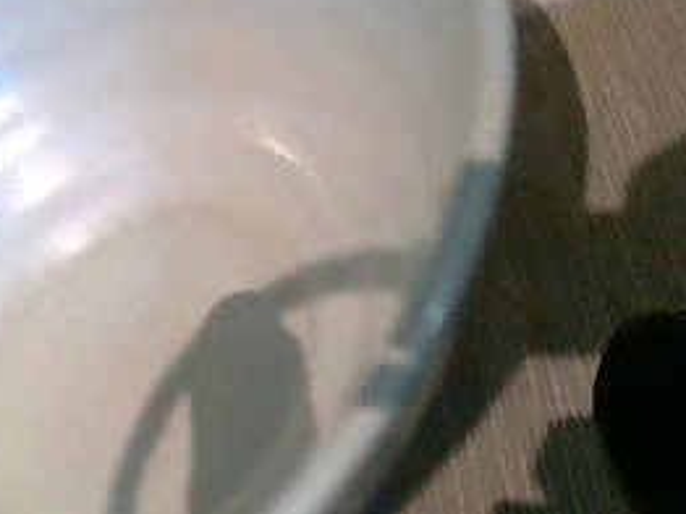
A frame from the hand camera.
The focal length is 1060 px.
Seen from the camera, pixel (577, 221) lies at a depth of 16.2cm.
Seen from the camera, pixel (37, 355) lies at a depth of 18.5cm.
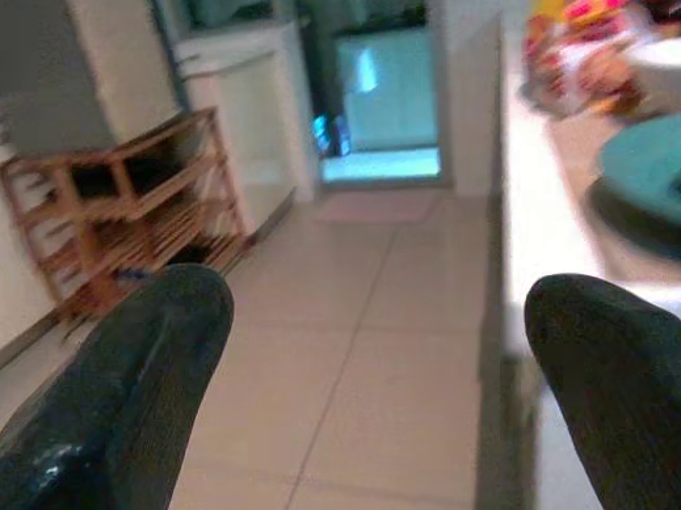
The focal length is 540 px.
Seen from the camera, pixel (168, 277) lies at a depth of 8.7cm.
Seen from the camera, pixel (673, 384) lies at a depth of 6.5cm.
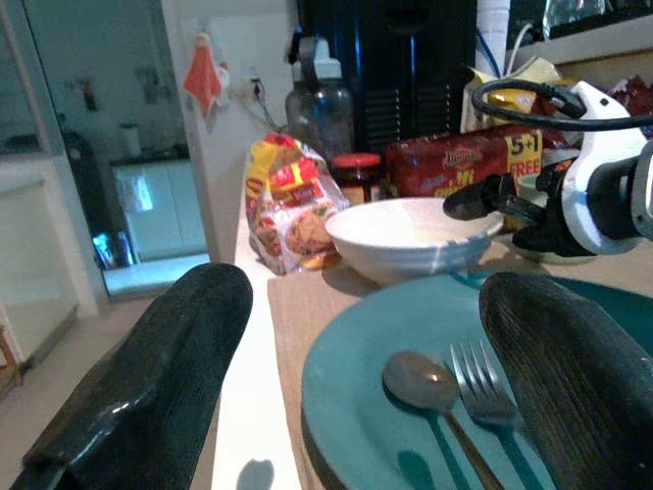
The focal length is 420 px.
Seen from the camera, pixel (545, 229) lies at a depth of 27.4cm.
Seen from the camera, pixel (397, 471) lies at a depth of 18.3cm.
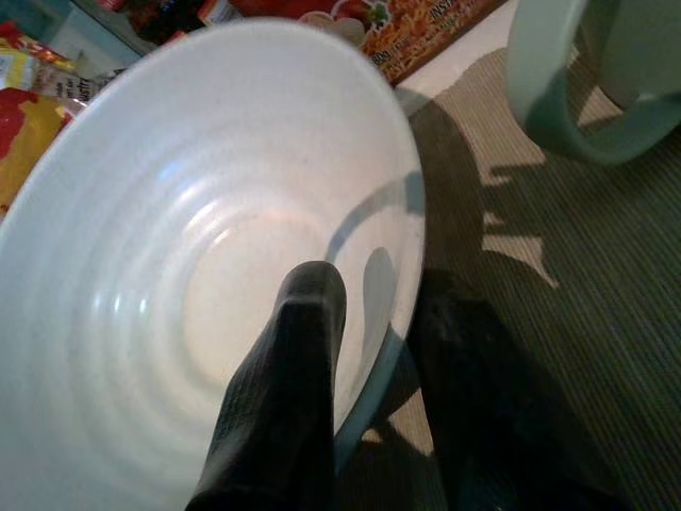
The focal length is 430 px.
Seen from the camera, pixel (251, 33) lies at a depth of 14.0cm.
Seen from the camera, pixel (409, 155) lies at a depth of 9.7cm.
